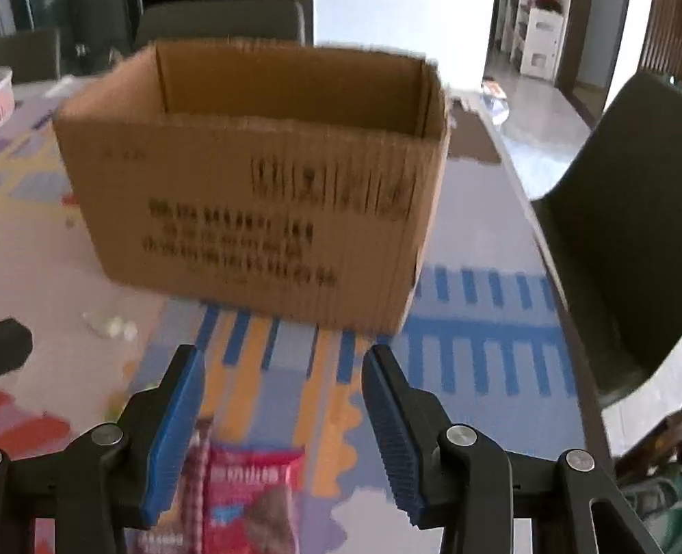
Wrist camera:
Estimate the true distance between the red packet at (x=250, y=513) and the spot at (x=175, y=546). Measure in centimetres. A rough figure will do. Approx. 4 cm
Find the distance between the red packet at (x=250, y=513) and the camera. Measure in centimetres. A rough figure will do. Approx. 19 cm
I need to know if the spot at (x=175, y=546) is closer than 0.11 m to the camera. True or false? False
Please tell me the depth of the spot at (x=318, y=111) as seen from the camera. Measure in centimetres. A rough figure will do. Approx. 32 cm
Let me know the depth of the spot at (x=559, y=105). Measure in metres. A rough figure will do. Approx. 2.65 m
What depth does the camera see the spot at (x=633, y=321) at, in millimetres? Approx. 554 mm
